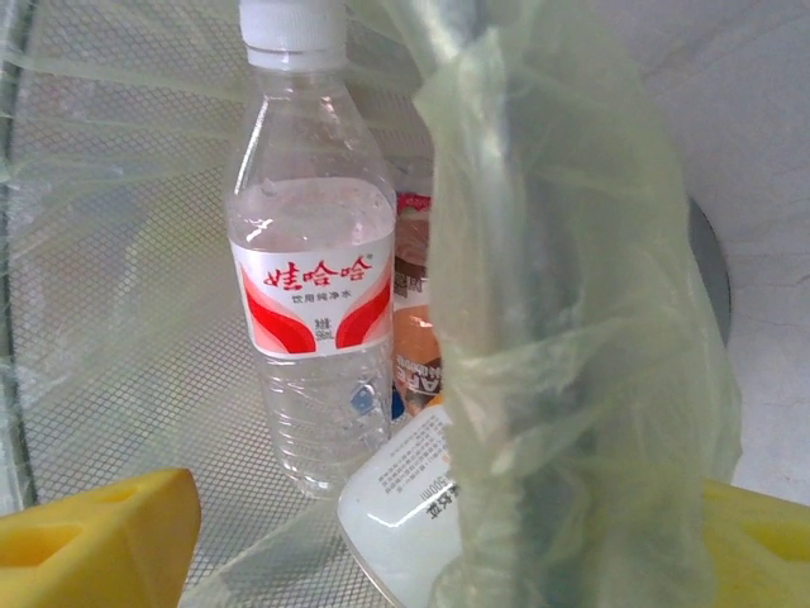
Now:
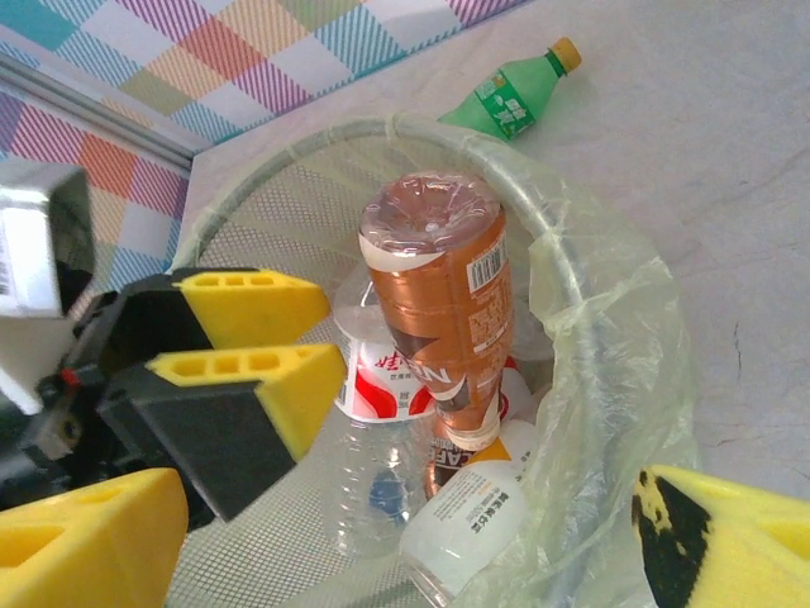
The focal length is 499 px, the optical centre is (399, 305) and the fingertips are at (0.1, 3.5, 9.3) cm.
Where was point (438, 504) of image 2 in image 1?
[387, 464]
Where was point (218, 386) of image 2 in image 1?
out of view
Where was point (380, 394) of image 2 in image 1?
[284, 323]
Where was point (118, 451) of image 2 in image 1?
out of view
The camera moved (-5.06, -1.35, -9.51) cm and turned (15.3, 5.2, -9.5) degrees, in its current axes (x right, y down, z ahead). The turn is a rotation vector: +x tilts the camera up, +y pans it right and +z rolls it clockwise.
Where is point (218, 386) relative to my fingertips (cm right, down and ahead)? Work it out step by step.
In image 1: out of view, so can't triangulate
Depth by eye ≈ 15.4 cm
Right of the camera = (x − centre x) × depth ÷ focal length = (218 − 399) × 15.4 ÷ 499 = -5.6 cm
Down from the camera = (y − centre y) × depth ÷ focal length = (386 − 305) × 15.4 ÷ 499 = 2.5 cm
From the fingertips = (right, down, depth) − fingertips = (-5.6, 2.5, 15.4) − (0.1, 3.5, 9.3) = (-5.7, -1.0, 6.1) cm
Between the fingers? no
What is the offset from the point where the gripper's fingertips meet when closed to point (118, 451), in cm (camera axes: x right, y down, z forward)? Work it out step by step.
In image 1: out of view, so can't triangulate
Depth by eye ≈ 16.1 cm
Right of the camera ≈ -9.2 cm
Down from the camera ≈ 4.8 cm
From the fingertips = (right, down, depth) − fingertips = (-9.2, 4.8, 16.1) − (0.1, 3.5, 9.3) = (-9.3, 1.3, 6.8) cm
Between the fingers? no
